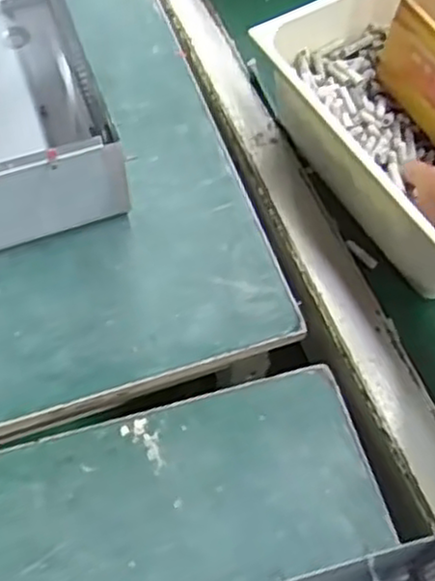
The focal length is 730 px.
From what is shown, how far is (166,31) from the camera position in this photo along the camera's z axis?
2.513ft

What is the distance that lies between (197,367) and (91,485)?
0.122 metres

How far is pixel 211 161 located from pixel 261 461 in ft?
0.938

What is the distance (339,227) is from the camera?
0.662 m

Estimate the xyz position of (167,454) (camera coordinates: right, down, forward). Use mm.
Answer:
(-38, 123, 564)

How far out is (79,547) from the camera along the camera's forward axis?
1.762ft

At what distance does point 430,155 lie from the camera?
64.8cm

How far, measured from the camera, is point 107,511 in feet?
1.792

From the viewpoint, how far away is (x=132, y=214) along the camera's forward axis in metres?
0.655

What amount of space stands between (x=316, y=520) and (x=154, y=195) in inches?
12.23

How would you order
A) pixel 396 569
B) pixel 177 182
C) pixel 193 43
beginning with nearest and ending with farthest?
pixel 396 569 < pixel 177 182 < pixel 193 43

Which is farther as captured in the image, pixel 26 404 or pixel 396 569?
pixel 26 404

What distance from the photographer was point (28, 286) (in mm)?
621

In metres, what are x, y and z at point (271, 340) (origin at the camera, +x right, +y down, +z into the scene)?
(0.043, 0.039, 0.597)

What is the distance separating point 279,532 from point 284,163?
0.327 m

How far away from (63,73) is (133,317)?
0.940 feet

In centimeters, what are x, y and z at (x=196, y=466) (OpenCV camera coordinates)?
(-1.6, 13.1, 56.1)

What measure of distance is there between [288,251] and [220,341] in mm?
104

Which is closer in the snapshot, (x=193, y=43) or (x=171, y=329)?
(x=171, y=329)

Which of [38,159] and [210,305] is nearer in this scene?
[38,159]

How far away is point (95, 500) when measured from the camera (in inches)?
21.64

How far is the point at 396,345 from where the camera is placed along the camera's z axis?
60.6 centimetres

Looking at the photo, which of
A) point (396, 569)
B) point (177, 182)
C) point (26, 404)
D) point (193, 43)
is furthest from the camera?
point (193, 43)
